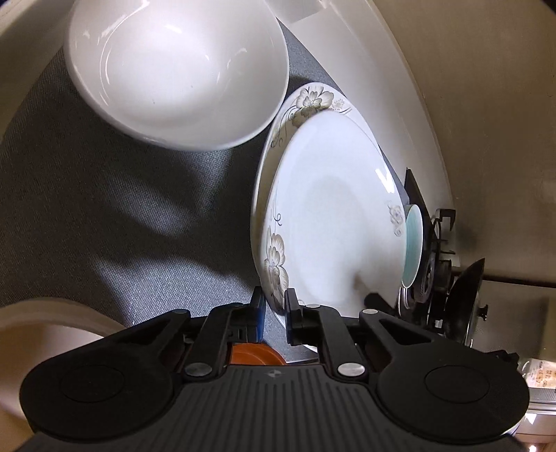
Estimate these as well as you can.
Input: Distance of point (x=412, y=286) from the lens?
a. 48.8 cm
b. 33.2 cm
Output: a
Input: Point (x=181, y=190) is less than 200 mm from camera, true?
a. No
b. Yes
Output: b
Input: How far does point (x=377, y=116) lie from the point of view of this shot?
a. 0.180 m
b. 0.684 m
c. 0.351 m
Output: c
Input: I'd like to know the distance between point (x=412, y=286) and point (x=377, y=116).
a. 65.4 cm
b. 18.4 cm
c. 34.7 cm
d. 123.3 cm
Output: c
